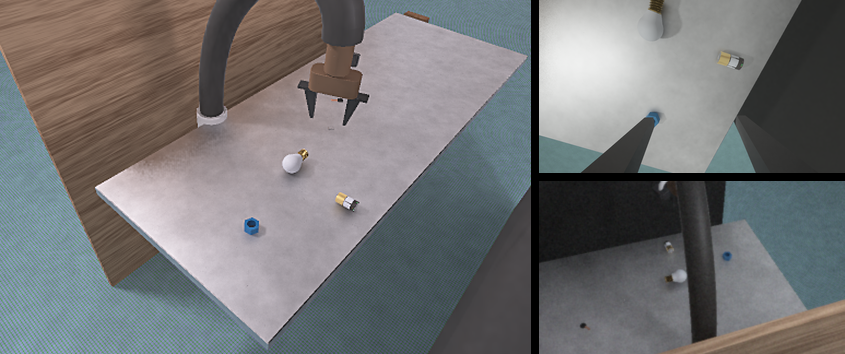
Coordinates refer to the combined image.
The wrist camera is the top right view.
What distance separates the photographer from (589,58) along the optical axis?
0.322m

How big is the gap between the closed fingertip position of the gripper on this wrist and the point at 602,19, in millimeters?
307

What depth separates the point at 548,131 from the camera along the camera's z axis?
1.287 ft

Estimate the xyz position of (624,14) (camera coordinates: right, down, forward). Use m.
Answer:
(-0.135, -0.145, 0.291)

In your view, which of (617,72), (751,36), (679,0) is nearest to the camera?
(679,0)

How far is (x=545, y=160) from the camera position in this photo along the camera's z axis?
1352 millimetres

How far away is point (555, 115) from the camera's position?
37.4 centimetres

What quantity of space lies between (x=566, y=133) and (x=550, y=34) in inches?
10.10

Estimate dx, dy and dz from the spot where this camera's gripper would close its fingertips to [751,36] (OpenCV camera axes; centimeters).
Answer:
(12.2, -12.9, 19.5)

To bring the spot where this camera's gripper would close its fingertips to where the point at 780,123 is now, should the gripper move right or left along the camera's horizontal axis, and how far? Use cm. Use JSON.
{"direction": "right", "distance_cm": 34.0}

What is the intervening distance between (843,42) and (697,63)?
46.4 centimetres

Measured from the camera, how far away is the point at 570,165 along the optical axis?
4.485 feet

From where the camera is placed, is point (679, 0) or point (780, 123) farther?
point (780, 123)

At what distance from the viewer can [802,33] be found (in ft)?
2.004

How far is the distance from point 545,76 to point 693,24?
0.361 m

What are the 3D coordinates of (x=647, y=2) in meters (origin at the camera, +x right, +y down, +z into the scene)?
(-0.087, -0.163, 0.283)

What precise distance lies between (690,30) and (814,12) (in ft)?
1.992

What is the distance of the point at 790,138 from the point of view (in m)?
0.494

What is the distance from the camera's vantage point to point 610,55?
319 millimetres

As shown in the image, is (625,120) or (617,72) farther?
(625,120)

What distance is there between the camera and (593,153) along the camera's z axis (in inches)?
51.72

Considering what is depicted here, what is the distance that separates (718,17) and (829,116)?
411 millimetres

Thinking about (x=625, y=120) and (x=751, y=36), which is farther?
(x=625, y=120)

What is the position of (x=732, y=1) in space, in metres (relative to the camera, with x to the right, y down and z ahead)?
(0.078, -0.165, 0.281)

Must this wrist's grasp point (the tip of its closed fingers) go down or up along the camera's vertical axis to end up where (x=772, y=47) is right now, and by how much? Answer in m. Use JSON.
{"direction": "up", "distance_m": 0.108}

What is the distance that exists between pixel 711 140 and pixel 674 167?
0.478 ft

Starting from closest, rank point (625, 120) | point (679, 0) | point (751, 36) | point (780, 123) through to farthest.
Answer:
point (679, 0) → point (751, 36) → point (625, 120) → point (780, 123)
